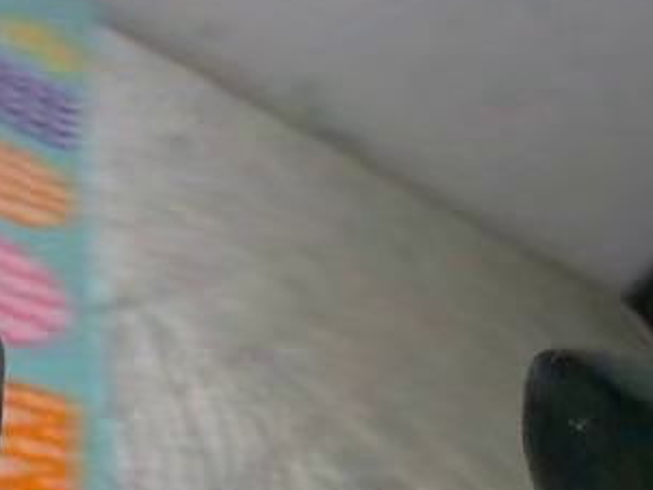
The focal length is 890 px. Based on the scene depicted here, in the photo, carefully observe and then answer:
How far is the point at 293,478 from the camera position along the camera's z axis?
28.86 inches

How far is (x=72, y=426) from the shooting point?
0.62 m

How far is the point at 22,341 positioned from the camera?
65.7 cm

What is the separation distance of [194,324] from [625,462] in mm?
758

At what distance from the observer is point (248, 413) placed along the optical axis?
76.7cm

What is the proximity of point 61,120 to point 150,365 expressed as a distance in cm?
37.0

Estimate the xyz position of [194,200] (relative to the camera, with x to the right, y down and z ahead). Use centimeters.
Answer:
(-15.5, -5.0, 103.1)

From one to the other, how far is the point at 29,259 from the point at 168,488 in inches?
9.67

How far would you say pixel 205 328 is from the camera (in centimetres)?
83.3

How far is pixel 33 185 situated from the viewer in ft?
2.75

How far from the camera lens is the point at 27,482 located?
55.3cm

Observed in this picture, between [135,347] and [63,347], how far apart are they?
7.5 centimetres

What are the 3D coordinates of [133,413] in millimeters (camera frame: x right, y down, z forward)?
(-150, 132, 674)

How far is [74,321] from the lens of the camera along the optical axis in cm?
71.7

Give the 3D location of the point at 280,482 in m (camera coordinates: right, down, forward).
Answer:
(-0.037, 0.197, 0.720)

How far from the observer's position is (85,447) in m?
0.61
